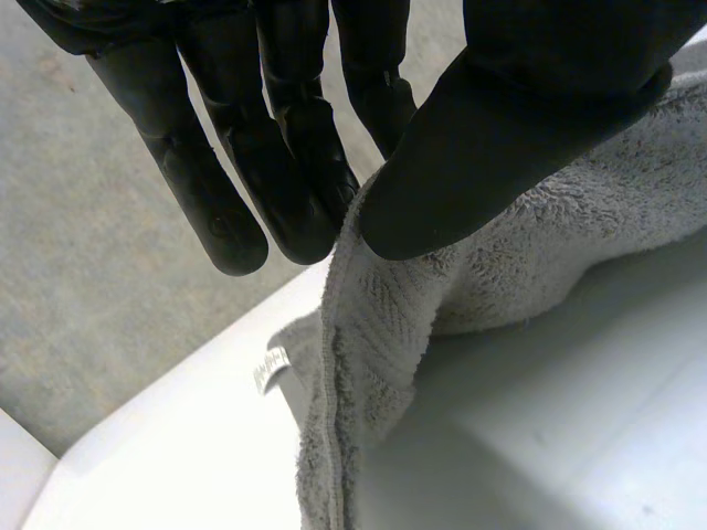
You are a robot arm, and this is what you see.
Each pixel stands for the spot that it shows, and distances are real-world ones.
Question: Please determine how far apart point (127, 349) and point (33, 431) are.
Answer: ~16.0 cm.

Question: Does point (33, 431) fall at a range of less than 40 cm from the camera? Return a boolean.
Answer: False

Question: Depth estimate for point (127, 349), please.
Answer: ~61.5 cm.

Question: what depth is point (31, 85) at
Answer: ~53.6 cm.

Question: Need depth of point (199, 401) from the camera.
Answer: ~49.8 cm.

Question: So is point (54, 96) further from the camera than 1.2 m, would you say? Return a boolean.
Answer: False

